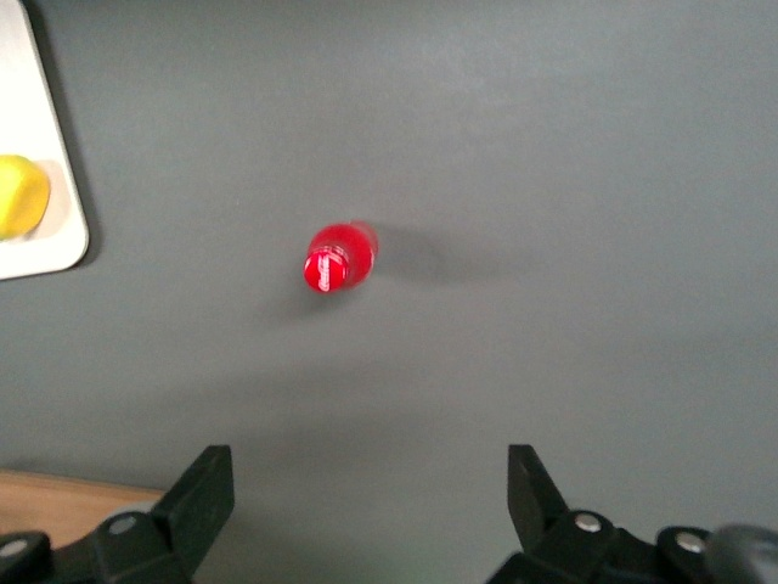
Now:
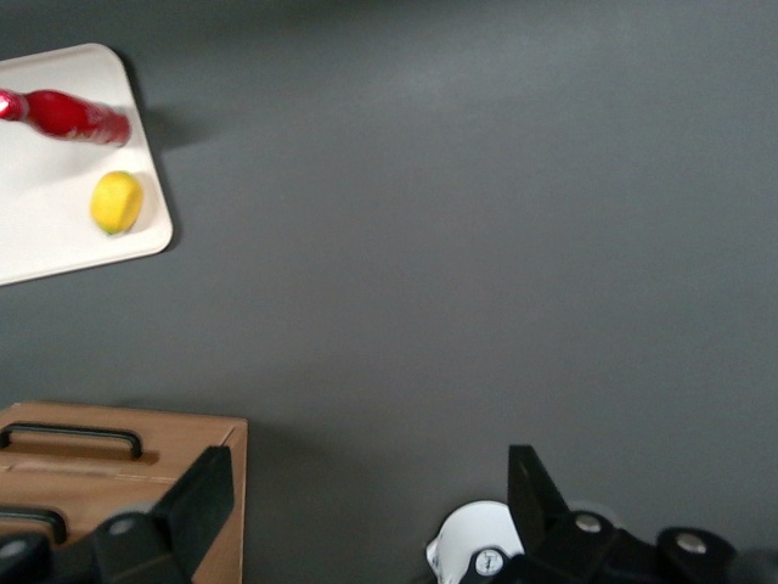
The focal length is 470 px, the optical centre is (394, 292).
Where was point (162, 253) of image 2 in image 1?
[75, 269]
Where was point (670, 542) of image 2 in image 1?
on the gripper
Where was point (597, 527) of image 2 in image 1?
on the gripper
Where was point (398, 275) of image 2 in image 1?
[391, 314]
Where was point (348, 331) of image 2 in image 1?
[320, 386]
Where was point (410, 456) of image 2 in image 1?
[398, 559]
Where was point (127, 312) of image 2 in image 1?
[25, 345]
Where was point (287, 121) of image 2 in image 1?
[248, 96]
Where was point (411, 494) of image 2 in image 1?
out of view
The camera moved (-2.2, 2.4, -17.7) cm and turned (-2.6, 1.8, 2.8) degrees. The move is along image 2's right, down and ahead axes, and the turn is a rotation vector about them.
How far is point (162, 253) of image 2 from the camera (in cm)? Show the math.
Same point in image 1: (75, 269)
Lens distortion: small
With the camera's turn undone = (75, 269) rotated by (2.6, -1.8, -2.8) degrees = (51, 263)
Parallax in x = 51 - 162 = -111 px
Pixels from centre = 51 - 394 = -343 px
Depth = (focal length × move right - pixels from centre × move ahead) / parallax = (470 × (-2.2) - (-343) × (-17.7)) / (-111) = (-1034 - 6071.1) / (-111) = -7105.1 / (-111) = 64.0 cm
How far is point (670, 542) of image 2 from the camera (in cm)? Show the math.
Same point in image 1: it moves with the camera, so can't triangulate
Depth by eye ≈ 8.9 cm
